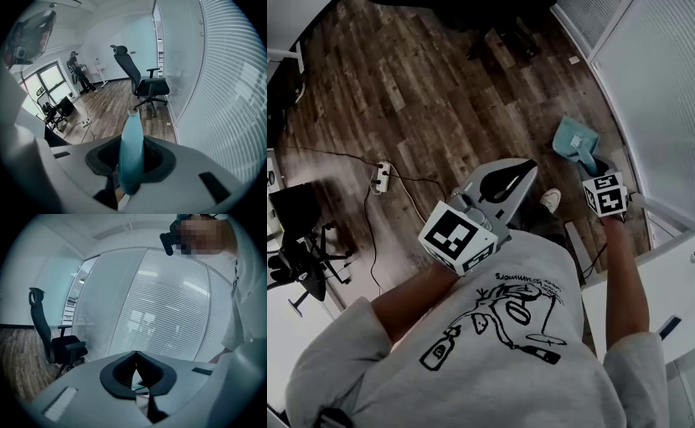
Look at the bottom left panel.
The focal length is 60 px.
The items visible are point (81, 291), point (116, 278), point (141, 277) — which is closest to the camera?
point (141, 277)

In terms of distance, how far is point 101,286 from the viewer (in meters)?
0.932

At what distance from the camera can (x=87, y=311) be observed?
39.12 inches

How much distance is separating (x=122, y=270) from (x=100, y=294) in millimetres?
519

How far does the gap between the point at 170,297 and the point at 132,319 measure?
526 millimetres

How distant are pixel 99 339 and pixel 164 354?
919 mm

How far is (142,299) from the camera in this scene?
74.3 centimetres

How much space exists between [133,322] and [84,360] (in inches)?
51.28

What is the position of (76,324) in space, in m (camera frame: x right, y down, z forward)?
(-1.229, 0.090, 1.075)

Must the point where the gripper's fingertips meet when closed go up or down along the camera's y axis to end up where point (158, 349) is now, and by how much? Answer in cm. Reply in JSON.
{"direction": "down", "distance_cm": 28.2}

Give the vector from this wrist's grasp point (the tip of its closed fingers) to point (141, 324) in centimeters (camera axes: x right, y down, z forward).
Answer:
(7.7, -1.0, 61.9)

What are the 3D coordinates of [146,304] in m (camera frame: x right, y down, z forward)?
(0.141, -0.189, 0.729)

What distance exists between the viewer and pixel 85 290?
41.62 inches

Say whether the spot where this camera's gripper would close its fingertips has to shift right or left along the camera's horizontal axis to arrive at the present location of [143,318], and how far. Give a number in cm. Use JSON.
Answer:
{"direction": "right", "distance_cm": 10.6}

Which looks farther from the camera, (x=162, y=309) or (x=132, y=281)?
(x=132, y=281)

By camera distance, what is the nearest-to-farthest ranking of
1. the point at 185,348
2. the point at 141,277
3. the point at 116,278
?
the point at 185,348, the point at 141,277, the point at 116,278

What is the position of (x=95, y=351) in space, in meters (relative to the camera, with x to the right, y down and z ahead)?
(-0.629, 0.516, 0.898)

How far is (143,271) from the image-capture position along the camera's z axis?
76.1 cm

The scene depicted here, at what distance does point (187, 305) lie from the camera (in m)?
0.598

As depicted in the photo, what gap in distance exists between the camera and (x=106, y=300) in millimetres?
885

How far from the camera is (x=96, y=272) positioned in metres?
1.013

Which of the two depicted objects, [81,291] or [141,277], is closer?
[141,277]

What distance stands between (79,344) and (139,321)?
0.781 metres

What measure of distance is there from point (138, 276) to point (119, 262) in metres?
0.550

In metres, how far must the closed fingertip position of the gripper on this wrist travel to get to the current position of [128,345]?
0.699

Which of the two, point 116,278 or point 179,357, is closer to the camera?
point 179,357

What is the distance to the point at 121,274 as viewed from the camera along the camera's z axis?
847 mm
